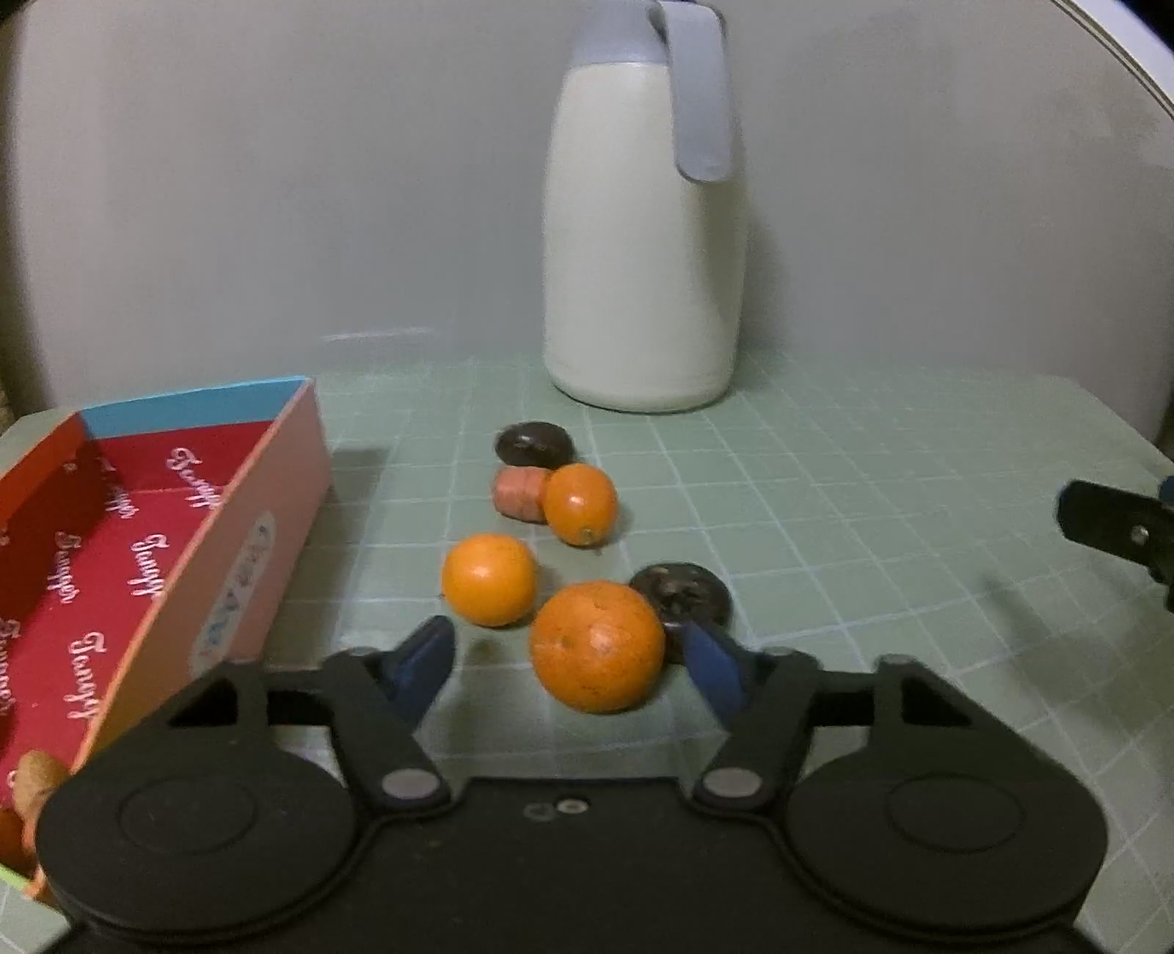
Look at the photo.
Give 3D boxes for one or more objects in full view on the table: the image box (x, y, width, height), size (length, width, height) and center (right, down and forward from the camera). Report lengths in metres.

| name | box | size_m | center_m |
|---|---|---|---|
| orange fruit | [529, 580, 137, 133] | [0.035, 0.026, 0.038] | [0.003, 0.054, 0.149] |

